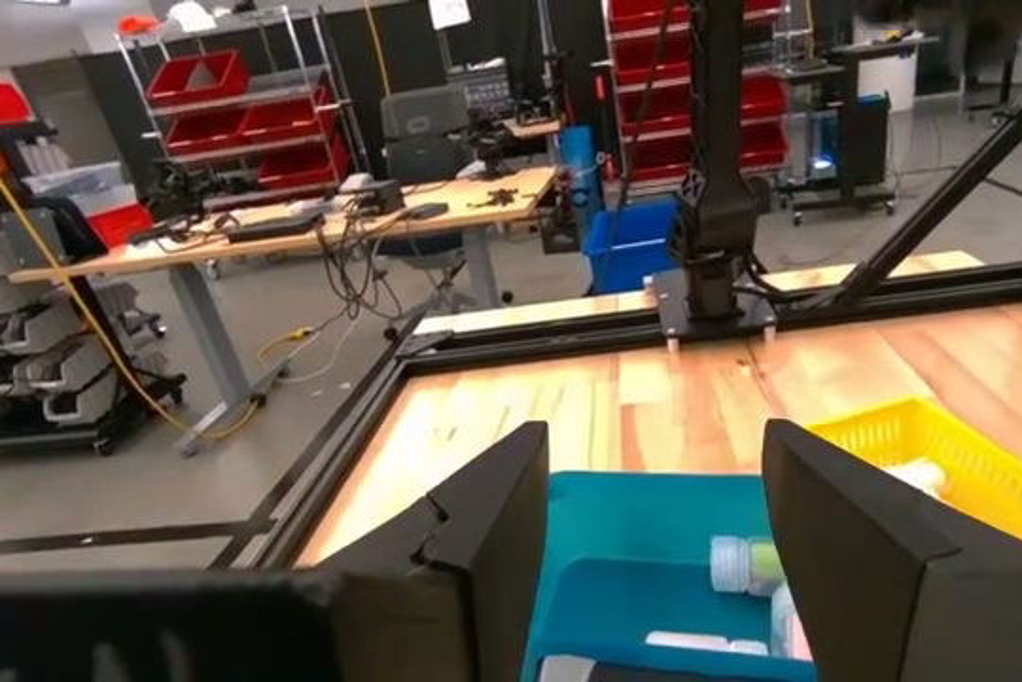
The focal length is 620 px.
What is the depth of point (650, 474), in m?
0.382
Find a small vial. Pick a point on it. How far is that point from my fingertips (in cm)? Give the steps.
Where the fingertips would meet: pixel (652, 453), depth ~ 11.0 cm
Small vial: pixel (744, 559), depth ~ 35.4 cm
Forward = object depth - fingertip depth = 35.4 - 11.0 = 24.4 cm
Right of the fingertips ~ 7.6 cm
Down from the fingertips ~ 10.5 cm
Total distance = sqrt(forward**2 + right**2 + down**2) = sqrt(24.4**2 + 7.6**2 + 10.5**2) = 27.6 cm
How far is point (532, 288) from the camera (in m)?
3.098
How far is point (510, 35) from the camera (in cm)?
397.9
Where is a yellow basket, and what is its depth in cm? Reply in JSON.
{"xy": [899, 432], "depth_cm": 43.0}
